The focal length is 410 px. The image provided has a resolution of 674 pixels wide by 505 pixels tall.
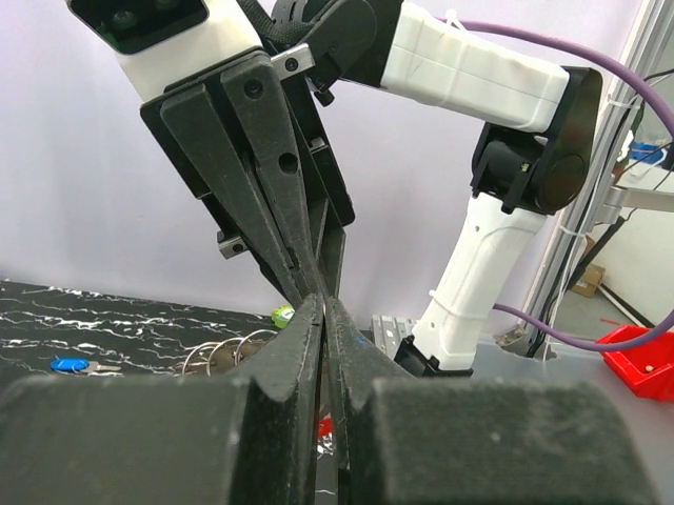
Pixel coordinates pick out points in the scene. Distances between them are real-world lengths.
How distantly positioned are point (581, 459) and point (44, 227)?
91.2 centimetres

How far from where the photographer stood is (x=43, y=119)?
0.68 meters

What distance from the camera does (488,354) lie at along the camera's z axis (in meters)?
0.76

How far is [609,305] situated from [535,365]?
8.210 ft

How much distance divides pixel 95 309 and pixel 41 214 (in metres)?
0.21

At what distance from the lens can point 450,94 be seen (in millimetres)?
311

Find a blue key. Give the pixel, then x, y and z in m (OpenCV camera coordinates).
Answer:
(70, 365), at (-0.370, 0.157, 0.582)

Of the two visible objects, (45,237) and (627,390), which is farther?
(45,237)

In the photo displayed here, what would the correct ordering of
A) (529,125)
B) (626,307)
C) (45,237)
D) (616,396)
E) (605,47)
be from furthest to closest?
1. (626,307)
2. (45,237)
3. (616,396)
4. (605,47)
5. (529,125)

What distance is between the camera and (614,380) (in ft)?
2.41

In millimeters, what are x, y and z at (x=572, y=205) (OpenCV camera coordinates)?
(403, -83, 678)

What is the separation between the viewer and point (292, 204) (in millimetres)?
175

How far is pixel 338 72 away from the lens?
0.810ft

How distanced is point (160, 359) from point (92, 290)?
26.3 cm

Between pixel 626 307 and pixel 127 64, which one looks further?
pixel 626 307

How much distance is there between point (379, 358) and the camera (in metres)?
0.09

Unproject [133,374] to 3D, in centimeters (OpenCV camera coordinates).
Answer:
(-28.1, 17.0, 58.7)

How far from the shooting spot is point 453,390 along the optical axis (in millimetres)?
34
